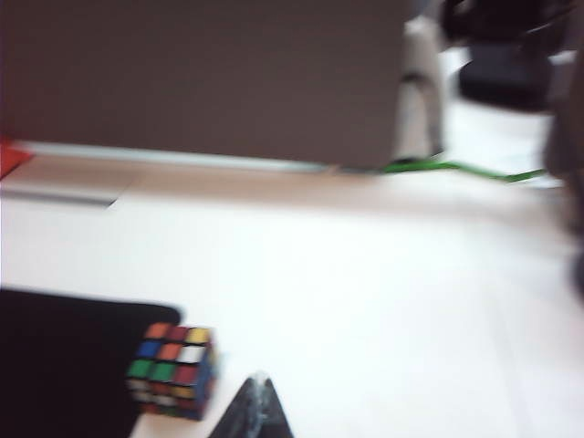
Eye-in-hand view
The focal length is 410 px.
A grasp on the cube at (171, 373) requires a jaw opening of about 8 centimetres.
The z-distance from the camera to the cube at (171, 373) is 34 centimetres.
